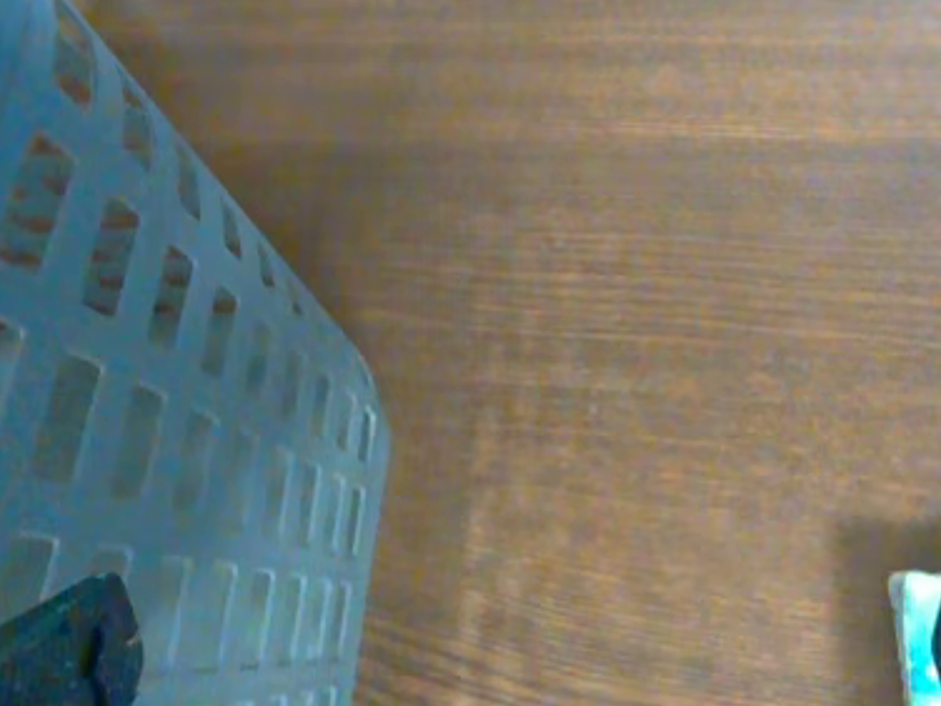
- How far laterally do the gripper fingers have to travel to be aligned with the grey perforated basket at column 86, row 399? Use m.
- Probably 0.093 metres to the left.
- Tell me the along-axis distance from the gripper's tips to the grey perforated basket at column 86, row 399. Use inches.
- Looks like 2.8 inches.
